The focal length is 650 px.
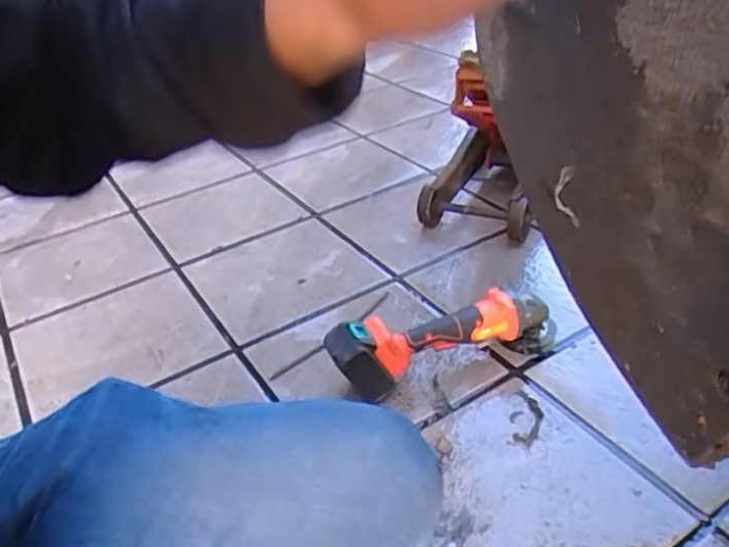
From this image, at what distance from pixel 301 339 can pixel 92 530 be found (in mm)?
727

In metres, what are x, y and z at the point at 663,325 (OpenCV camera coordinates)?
(0.175, 0.030, 0.375)

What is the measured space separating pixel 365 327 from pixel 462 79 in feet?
1.891

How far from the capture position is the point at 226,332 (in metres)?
1.151

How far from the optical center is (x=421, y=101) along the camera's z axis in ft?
6.640

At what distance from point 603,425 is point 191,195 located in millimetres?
1154

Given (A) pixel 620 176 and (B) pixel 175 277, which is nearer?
(A) pixel 620 176

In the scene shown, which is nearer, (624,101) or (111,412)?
(624,101)

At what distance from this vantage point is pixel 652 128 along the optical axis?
0.326 metres

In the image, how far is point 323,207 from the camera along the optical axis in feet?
4.972

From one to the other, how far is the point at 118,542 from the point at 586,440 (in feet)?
2.135

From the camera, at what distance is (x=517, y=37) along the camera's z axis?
484 mm

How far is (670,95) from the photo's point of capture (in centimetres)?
30.5

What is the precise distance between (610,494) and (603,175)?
0.539 meters

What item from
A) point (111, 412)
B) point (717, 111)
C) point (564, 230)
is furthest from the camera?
point (564, 230)

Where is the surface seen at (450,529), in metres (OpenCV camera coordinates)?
(0.103, 0.307, 0.777)

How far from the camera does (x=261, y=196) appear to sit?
5.195 ft

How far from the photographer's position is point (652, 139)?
32.9 cm

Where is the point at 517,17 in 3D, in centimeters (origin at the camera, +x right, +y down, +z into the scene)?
(11.1, -18.6, 46.9)

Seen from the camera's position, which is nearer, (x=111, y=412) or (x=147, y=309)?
(x=111, y=412)

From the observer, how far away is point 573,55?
1.330ft

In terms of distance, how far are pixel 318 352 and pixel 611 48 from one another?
0.802m

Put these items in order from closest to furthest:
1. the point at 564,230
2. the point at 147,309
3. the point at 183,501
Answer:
the point at 183,501 < the point at 564,230 < the point at 147,309
